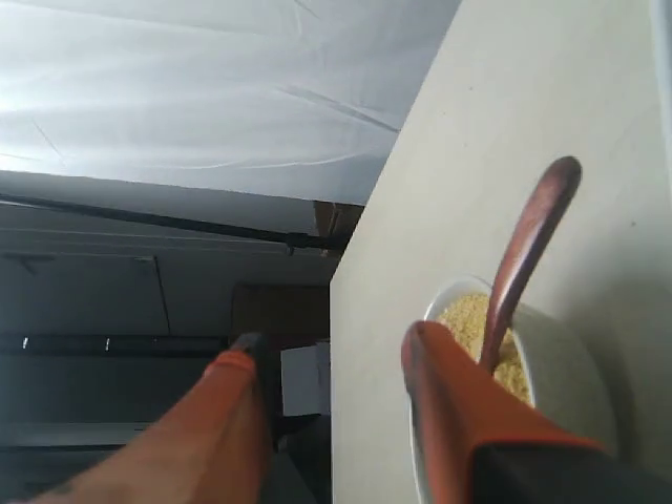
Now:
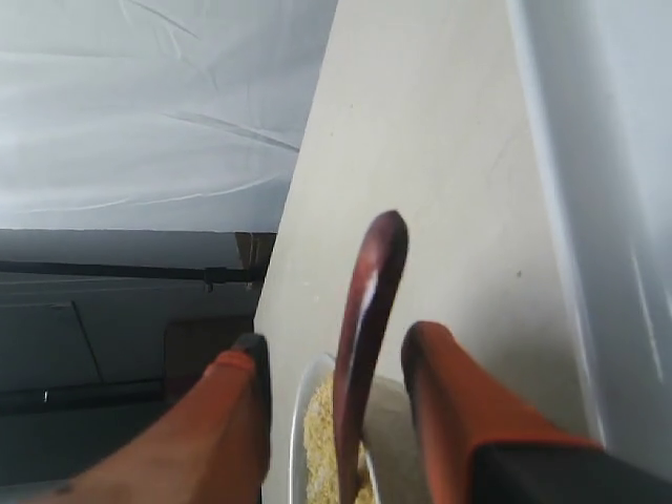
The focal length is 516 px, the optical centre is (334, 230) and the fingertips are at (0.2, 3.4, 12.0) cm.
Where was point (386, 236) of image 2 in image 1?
[564, 174]
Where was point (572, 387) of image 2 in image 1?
out of view
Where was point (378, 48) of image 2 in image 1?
[507, 39]
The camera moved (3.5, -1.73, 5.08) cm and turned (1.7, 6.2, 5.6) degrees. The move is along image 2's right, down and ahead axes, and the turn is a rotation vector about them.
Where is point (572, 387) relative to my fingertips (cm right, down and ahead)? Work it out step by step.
Same point in image 1: out of view, so can't triangulate
Depth ≈ 13.9 cm
Right of the camera = (x − centre x) × depth ÷ focal length = (572 − 334) × 13.9 ÷ 516 = 6.4 cm
Down from the camera = (y − centre y) × depth ÷ focal length = (387 − 230) × 13.9 ÷ 516 = 4.2 cm
Offset = (right, down, depth) − fingertips = (6.4, 4.2, 13.9) − (0.2, 3.4, 12.0) = (6.2, 0.8, 1.9) cm
If I closed now, would that point be between the fingertips? no
